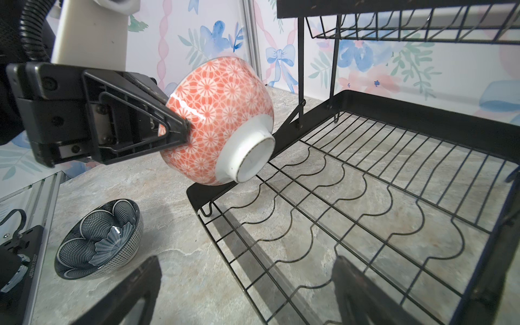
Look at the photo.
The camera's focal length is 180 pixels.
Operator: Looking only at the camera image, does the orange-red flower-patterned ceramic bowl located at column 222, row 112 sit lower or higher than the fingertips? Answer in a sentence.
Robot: The orange-red flower-patterned ceramic bowl located at column 222, row 112 is higher in the camera image.
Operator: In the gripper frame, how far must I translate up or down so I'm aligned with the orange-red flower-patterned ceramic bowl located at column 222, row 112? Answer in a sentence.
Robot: In gripper coordinates, the vertical delta from the gripper's pointing axis to the orange-red flower-patterned ceramic bowl located at column 222, row 112 is 6.0 cm up.
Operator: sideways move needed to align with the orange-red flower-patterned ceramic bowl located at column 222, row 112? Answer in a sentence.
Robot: Lining my fingers up with the orange-red flower-patterned ceramic bowl located at column 222, row 112 takes a sideways move of 2.0 cm to the left.
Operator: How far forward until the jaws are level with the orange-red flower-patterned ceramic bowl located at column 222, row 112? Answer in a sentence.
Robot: The fingertips would come level with the orange-red flower-patterned ceramic bowl located at column 222, row 112 after a forward move of 6.8 cm.
